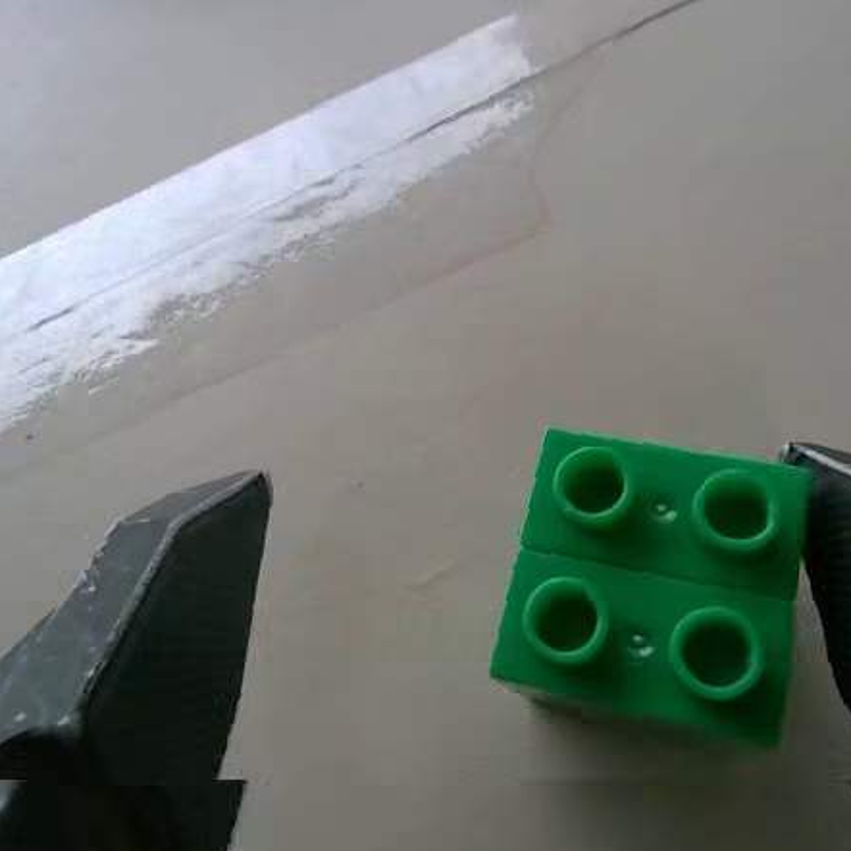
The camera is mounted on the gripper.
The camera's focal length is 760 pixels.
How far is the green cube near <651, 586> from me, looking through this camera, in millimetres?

Roughly 88 mm

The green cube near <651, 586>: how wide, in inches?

Roughly 1.2 in

